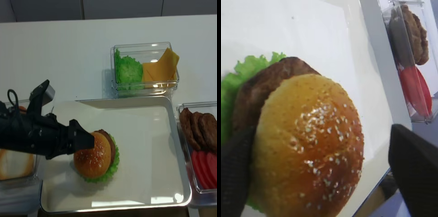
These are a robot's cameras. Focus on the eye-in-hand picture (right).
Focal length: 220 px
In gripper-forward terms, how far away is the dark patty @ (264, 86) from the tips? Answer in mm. 31 millimeters.
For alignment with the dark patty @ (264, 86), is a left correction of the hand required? Yep.
